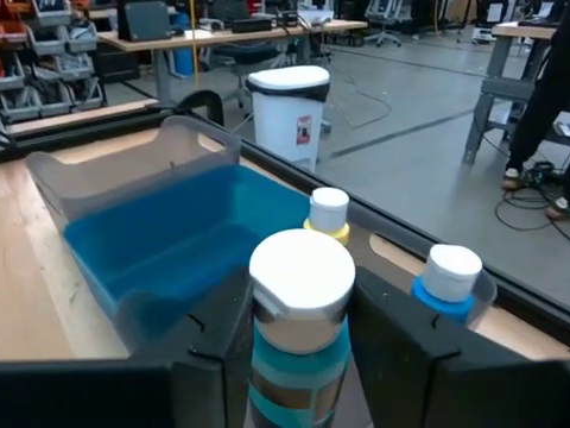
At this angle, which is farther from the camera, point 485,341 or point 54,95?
point 54,95

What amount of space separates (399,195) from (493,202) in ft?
1.665

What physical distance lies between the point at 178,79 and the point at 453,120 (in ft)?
8.886

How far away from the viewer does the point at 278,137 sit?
2110 mm

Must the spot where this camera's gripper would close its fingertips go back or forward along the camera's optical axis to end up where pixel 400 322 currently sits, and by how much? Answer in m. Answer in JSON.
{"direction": "back", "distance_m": 0.037}

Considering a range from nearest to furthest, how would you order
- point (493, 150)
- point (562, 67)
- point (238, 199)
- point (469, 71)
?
point (238, 199) < point (562, 67) < point (493, 150) < point (469, 71)

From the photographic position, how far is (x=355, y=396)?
25.2 cm

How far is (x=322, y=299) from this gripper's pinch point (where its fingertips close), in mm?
19

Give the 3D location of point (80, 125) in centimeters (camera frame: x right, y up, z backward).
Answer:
(-35.8, 15.4, -64.7)

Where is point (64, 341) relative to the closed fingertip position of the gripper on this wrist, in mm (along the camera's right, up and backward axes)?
(-172, -79, -172)

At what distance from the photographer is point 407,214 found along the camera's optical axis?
207.3 centimetres

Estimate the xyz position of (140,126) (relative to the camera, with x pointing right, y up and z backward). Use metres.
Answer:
(-0.256, 0.154, -0.666)

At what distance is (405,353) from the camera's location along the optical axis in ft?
0.223

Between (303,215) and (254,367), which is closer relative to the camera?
(254,367)

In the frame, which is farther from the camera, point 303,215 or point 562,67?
point 562,67

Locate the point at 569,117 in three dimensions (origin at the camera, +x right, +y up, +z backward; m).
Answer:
(1.667, 0.568, -2.354)

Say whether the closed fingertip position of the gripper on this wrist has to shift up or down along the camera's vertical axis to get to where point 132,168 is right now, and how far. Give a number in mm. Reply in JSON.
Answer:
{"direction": "up", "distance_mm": 76}

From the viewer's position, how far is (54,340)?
282mm

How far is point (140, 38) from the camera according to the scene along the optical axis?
2034 millimetres

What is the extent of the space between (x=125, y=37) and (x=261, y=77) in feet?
2.575

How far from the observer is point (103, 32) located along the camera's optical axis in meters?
2.145

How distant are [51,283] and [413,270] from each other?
33.2 centimetres

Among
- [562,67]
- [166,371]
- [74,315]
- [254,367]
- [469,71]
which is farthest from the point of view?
[469,71]

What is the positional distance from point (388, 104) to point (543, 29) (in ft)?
5.585

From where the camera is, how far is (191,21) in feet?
7.425

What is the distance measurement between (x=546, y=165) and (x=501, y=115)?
47.7cm

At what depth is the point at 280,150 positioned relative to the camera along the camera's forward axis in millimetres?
2162
